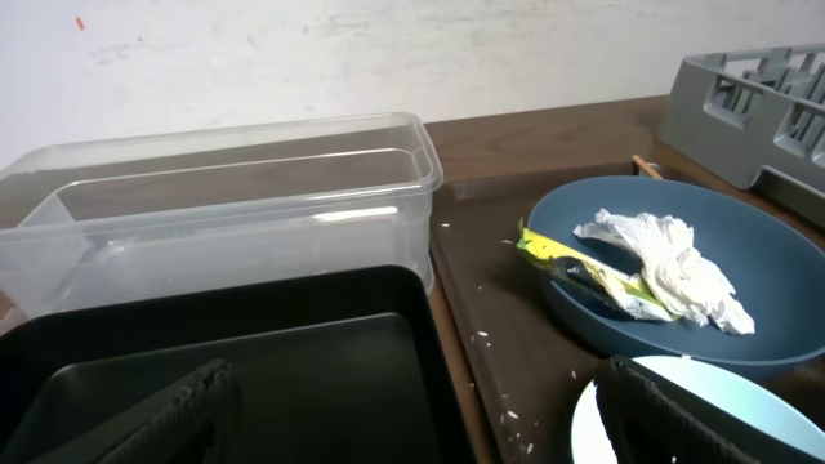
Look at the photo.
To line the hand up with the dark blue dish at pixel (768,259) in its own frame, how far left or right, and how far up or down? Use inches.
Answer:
10.5 in to the right, then 3.3 in down
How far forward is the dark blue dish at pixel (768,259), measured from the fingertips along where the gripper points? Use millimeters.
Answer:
202 mm
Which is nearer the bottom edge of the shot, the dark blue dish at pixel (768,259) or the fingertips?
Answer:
the fingertips
